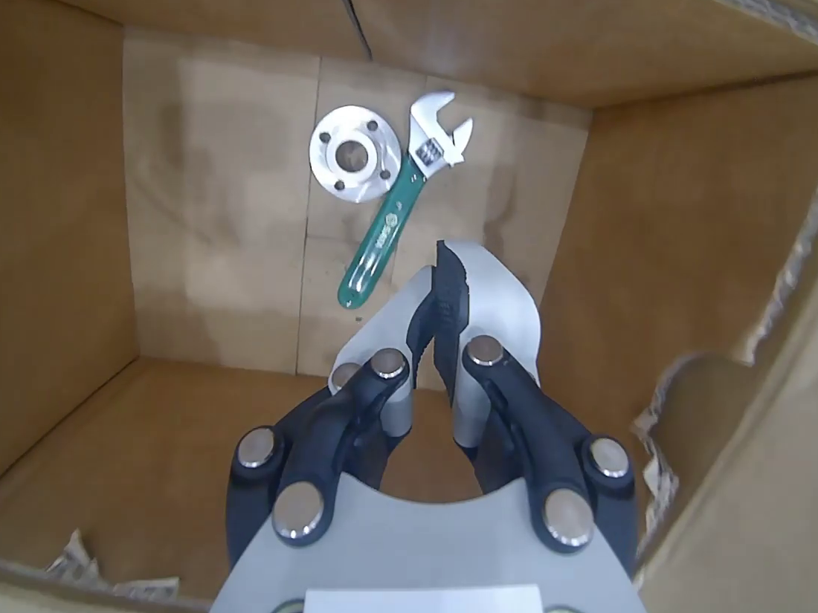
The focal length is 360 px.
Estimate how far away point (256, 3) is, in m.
0.142
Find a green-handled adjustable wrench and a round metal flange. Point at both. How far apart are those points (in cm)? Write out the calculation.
Green-handled adjustable wrench: at (433, 150), depth ~ 21.4 cm
Round metal flange: at (353, 147), depth ~ 22.0 cm
Offset in the image plane ~ 5.0 cm
Depth offset = 22.0 - 21.4 = 0.6 cm
Total distance = sqrt(offset in the image plane**2 + depth offset**2) = sqrt(5.0**2 + 0.6**2) = 5.0 cm
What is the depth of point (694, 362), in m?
0.126
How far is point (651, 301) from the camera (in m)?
0.152
